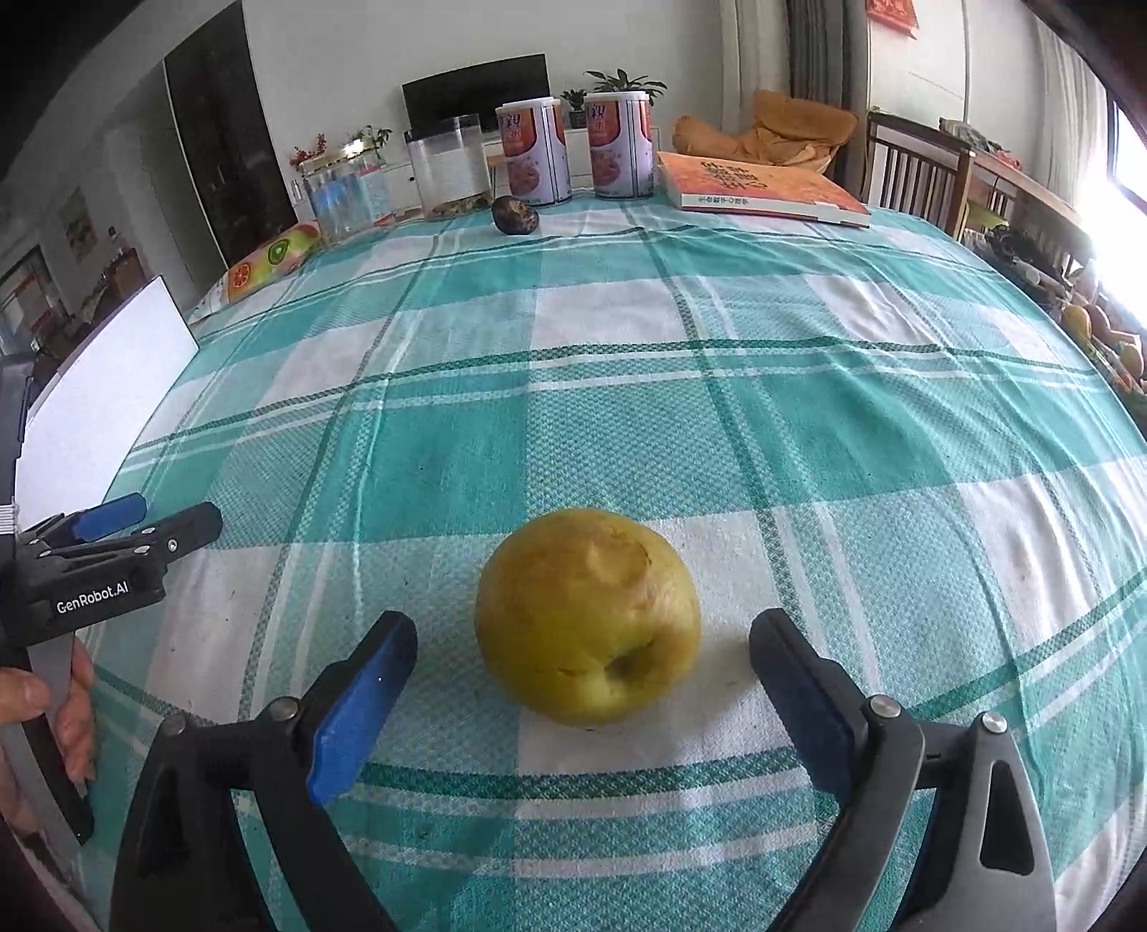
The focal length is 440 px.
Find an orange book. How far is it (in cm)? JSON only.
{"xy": [753, 186], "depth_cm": 32.4}
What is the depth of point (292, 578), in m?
0.136
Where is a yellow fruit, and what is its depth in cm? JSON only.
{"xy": [589, 615], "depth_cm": 7.6}
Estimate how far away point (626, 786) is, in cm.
9.0
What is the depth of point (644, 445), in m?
0.160
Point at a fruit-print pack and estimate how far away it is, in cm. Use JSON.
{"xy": [271, 258], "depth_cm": 36.4}
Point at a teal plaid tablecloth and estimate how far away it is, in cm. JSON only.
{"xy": [788, 401], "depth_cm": 16.9}
